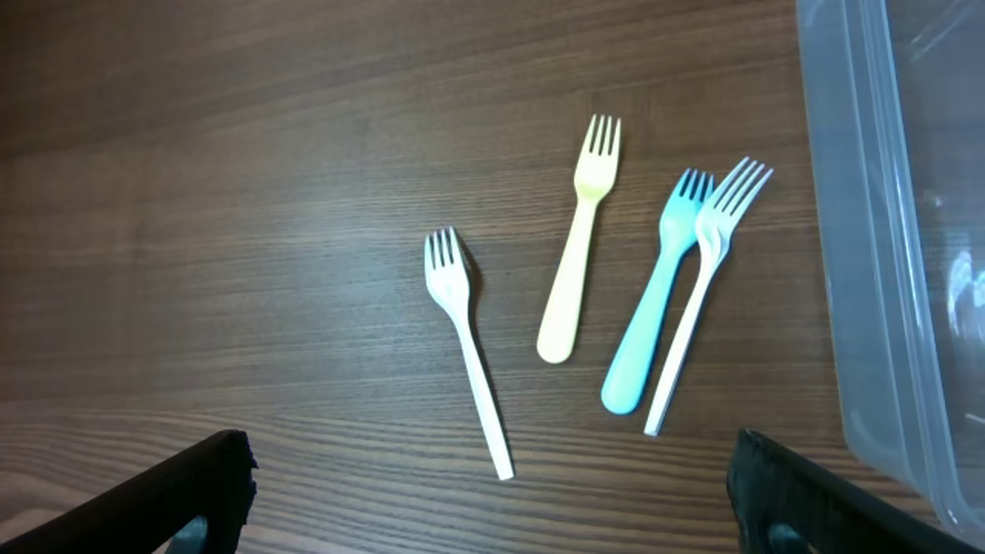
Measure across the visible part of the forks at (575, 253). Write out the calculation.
Real size: about 16.7 cm
Endpoints: (549, 362), (609, 116)
Size in pixels = sqrt((609 - 549)^2 + (362 - 116)^2) = 253 px
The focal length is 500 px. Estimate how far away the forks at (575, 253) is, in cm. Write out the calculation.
Distance = focal length * real size / size in pixels = 500 * 16.7 / 253 = 33.0 cm
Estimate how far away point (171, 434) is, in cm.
37.4
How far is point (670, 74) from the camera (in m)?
0.329
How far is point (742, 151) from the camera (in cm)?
31.0
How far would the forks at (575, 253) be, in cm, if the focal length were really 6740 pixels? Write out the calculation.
Distance = focal length * real size / size in pixels = 6740 * 16.7 / 253 = 444.9 cm
